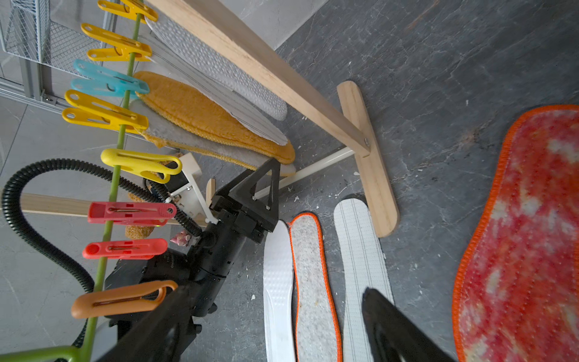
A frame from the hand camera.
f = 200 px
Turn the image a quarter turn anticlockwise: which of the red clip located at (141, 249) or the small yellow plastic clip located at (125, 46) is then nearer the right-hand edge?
The red clip
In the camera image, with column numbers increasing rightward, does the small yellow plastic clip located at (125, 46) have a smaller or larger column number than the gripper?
Smaller
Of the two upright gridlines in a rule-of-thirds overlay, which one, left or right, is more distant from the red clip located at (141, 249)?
Right
